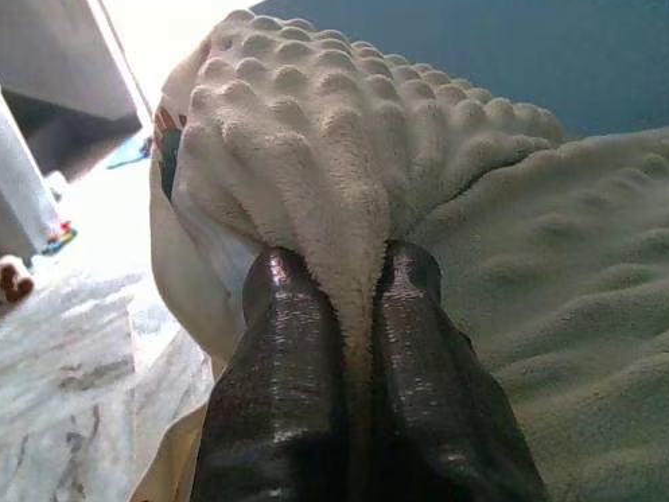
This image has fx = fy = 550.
Query: Please report the distance between the lens and pixel (137, 364). In cm, please.
Result: approximately 113.6 centimeters
Query: Depth check: which is nearer the camera, pixel (86, 311) or pixel (101, 372)?
Result: pixel (101, 372)
Query: how far away is pixel (311, 234) from the camera in this shot
In cm, please.
Result: approximately 8.4 centimeters
Query: From where this photo was taken, how far away is pixel (574, 381), in cm?
Result: approximately 9.3 centimeters
Query: distance from camera to pixel (555, 473), in cm?
Result: approximately 8.2 centimeters
Query: If I'm looking through this camera, how far away is pixel (306, 261), in cm?
Result: approximately 8.2 centimeters
